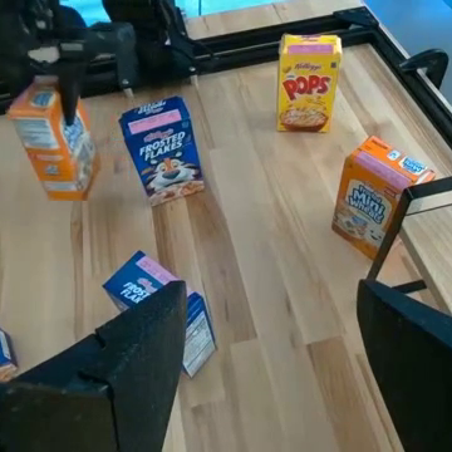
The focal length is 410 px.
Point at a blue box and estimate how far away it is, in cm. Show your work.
Position in the image: (157, 124)
Endpoints: (133, 160), (194, 140)
Span in pixels = √((194 - 133)² + (160 - 140)²) = 64 px
Actual span ≈ 7.1 cm
Depth = focal length × actual span / span in pixels = 410 × 7.1 / 64 = 45.5 cm
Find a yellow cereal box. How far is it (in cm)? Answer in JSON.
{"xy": [310, 55], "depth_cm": 49.1}
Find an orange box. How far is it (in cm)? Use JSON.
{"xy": [379, 171], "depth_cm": 37.1}
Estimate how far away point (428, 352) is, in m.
0.07
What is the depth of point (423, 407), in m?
0.07
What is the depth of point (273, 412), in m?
0.38
